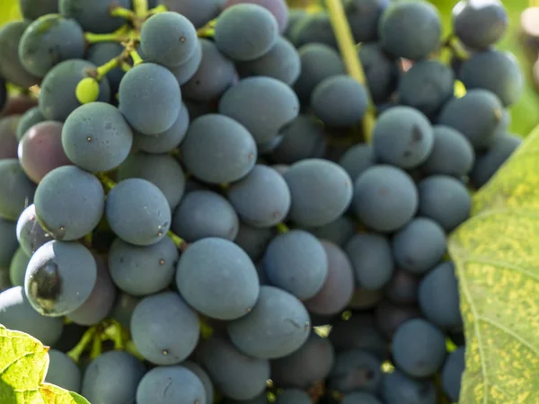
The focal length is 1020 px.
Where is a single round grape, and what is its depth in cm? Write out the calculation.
Position in the image: (260, 107)
Opposite edges: (220, 100), (298, 112)
Span in the image = √((298 − 220)² + (112 − 100)²) = 79 px
Actual span ≈ 1.7 cm
Depth = focal length × actual span / span in the image = 1020 × 1.7 / 79 = 21.9 cm
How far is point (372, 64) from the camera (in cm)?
25.7
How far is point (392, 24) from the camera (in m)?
0.249
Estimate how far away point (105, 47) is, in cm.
21.1
